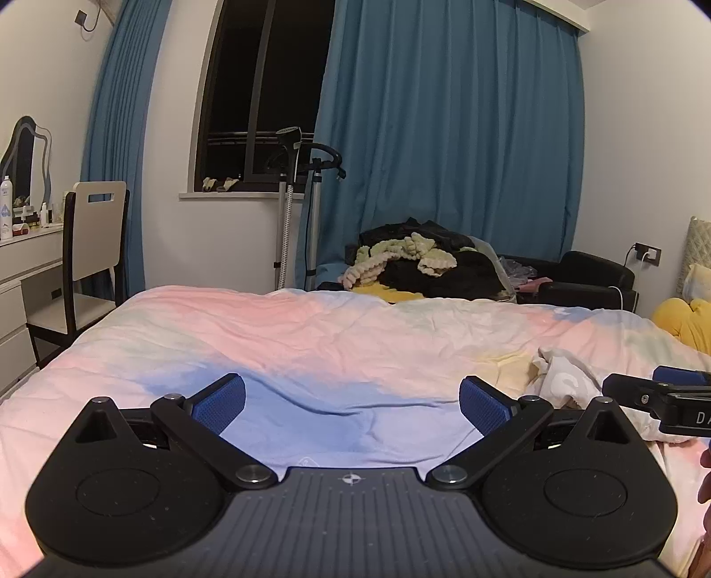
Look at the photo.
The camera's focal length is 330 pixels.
| camera range to the point at [425, 364] | 0.5 m |
| dist the point at [199, 133] to the point at [519, 142] | 1.9 m |
| distance from camera to the point at [450, 429] | 0.3 m |
| depth at the point at [199, 133] | 1.6 m |
| the point at [125, 78] camera range | 1.2 m |
